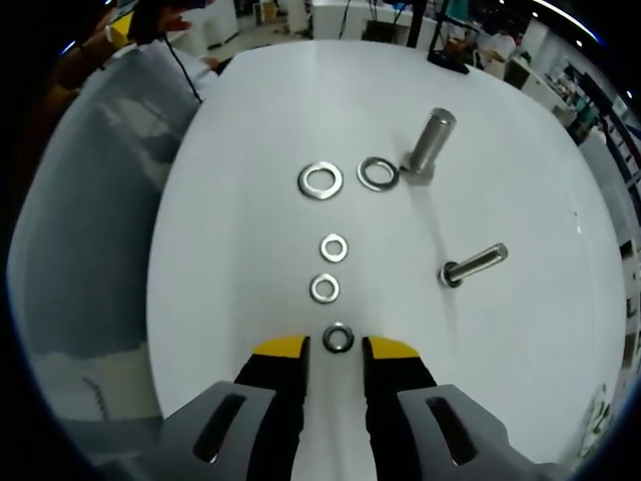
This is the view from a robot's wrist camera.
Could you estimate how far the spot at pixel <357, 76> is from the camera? 232 mm
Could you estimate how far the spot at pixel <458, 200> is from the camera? 157 mm
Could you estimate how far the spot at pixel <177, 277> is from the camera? 134 mm
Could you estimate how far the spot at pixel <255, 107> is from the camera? 203 mm
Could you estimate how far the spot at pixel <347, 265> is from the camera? 138 mm
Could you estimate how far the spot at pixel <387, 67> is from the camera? 253 mm
